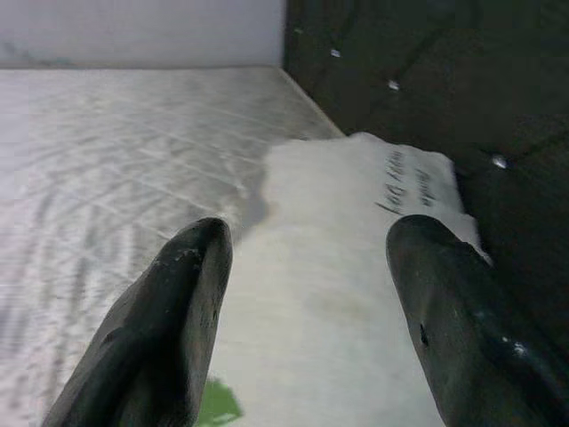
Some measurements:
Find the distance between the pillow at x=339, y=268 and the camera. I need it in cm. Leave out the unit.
33.1

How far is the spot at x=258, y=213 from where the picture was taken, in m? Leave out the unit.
0.445

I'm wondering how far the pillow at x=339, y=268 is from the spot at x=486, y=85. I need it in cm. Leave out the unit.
36.6

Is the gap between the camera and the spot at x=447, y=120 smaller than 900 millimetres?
Yes.

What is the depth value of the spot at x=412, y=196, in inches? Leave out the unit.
16.8

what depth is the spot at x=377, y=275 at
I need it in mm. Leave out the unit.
324

